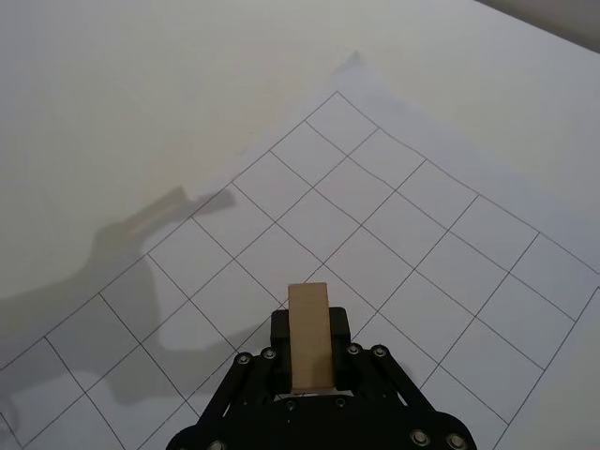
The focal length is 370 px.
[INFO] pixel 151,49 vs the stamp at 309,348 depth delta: 5.9in
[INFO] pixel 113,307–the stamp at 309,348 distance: 5.0in
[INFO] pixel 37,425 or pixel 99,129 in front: Pixel 37,425
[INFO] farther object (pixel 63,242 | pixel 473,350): Pixel 63,242
